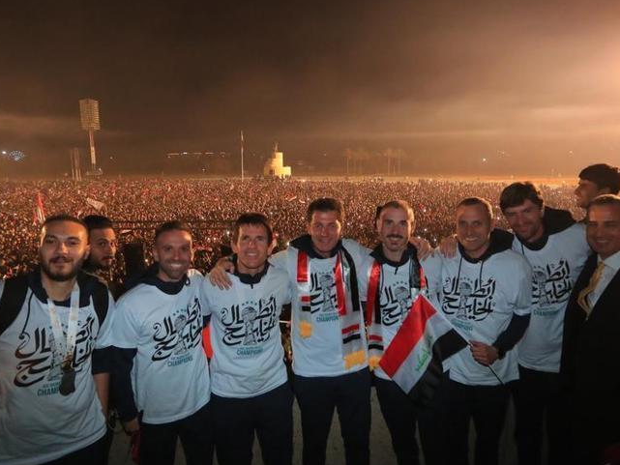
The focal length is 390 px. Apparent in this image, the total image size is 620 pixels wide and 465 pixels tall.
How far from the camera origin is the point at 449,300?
3.43m

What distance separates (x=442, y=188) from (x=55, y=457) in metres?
69.6

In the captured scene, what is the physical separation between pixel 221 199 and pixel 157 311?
42.1 metres

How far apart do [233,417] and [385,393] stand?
1.33 m

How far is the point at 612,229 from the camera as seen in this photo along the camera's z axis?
2.98m

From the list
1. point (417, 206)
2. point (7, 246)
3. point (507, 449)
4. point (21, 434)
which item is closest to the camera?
point (21, 434)

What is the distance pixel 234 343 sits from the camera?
3090 mm

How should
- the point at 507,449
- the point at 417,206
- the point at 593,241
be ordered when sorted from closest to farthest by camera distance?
the point at 593,241
the point at 507,449
the point at 417,206

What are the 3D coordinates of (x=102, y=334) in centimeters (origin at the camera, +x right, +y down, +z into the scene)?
(-145, 71, 270)

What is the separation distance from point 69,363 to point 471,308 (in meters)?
3.06

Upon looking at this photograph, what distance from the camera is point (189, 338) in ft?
9.73

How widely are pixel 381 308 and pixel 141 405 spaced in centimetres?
206

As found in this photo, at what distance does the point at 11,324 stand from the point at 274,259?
194 cm

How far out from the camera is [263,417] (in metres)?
3.14

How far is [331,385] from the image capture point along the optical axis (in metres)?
3.32

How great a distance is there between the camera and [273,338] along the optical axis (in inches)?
128

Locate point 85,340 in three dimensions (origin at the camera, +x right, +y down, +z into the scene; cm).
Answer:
(-151, 73, 259)

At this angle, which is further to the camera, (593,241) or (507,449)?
(507,449)

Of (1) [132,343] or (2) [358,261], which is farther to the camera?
(2) [358,261]

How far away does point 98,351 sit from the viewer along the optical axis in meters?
2.69

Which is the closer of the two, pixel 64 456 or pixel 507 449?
pixel 64 456

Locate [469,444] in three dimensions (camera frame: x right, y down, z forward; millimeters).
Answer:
(1550, 2062, 3818)

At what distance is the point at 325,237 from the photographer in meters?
3.38
